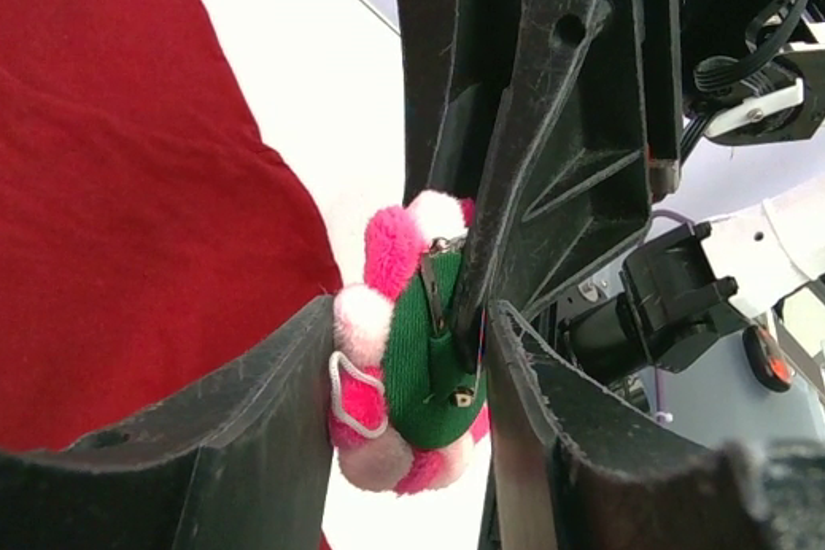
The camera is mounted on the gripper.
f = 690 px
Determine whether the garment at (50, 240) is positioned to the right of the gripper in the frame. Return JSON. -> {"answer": false}
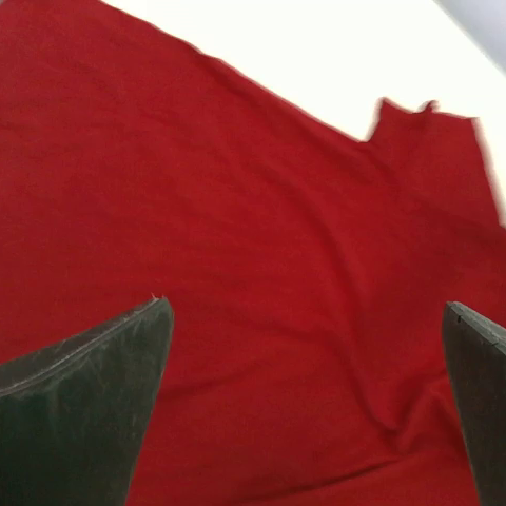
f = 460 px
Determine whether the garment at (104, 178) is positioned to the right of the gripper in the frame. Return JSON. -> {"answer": false}
